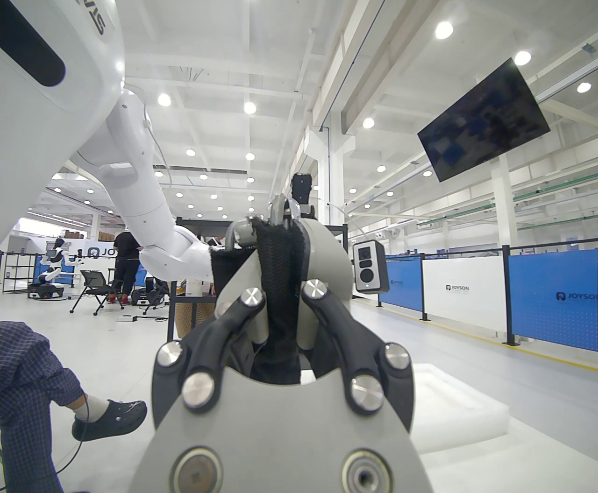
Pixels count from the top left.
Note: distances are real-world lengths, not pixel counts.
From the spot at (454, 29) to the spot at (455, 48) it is 11.5 in.
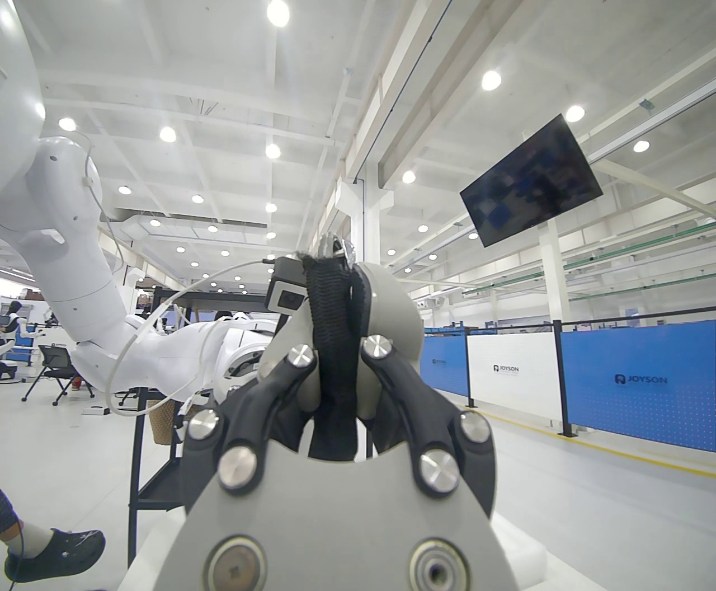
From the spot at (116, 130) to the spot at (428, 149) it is 186.6 in.
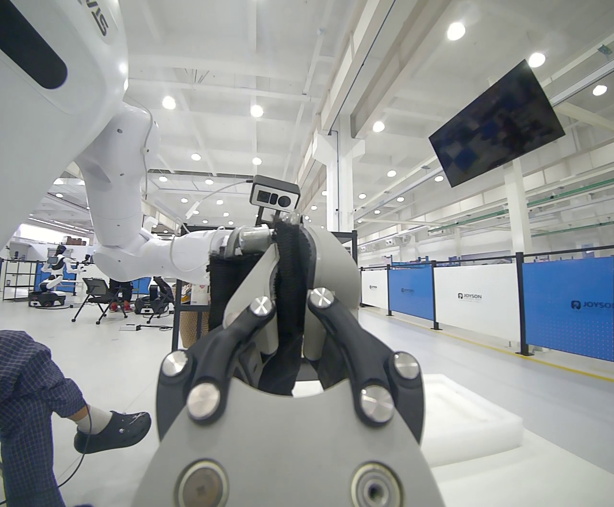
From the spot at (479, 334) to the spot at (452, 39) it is 155.8 in.
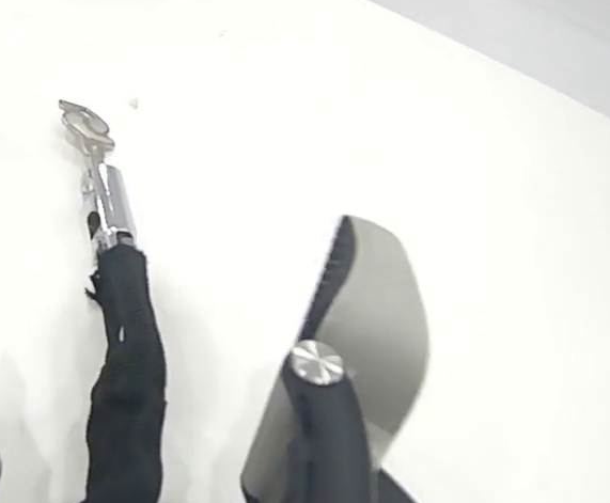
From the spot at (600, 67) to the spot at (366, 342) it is 71.4 in.
